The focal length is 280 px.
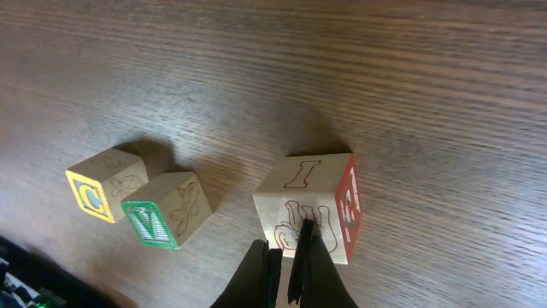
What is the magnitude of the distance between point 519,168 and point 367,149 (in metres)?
0.046

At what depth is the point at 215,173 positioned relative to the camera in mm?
147

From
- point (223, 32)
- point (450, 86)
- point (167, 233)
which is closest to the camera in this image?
point (450, 86)

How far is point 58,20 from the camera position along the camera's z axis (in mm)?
147

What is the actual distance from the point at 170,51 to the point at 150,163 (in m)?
0.073

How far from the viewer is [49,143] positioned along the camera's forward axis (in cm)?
21.2

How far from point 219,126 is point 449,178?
9.7 cm

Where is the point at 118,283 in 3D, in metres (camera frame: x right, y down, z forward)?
(-0.157, 0.134, 0.284)

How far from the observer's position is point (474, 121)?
0.086m

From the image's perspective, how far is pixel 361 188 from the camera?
11.4cm

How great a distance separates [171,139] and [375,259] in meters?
0.119

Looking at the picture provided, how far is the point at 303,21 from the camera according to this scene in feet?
0.312

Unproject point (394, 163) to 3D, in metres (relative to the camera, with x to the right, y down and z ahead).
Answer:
(0.046, 0.004, 0.104)

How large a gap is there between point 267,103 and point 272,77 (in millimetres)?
11

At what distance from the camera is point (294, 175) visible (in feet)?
0.346

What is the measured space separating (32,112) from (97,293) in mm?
237

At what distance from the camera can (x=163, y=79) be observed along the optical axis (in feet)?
0.440

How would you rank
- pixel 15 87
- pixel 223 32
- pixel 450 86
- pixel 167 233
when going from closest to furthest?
pixel 450 86
pixel 223 32
pixel 167 233
pixel 15 87

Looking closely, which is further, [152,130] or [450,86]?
[152,130]

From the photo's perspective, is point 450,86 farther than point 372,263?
No

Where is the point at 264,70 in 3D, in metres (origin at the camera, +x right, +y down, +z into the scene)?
(-0.003, -0.032, 0.109)

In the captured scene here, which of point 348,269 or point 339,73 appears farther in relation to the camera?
point 348,269

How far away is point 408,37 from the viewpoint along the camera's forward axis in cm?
8.4
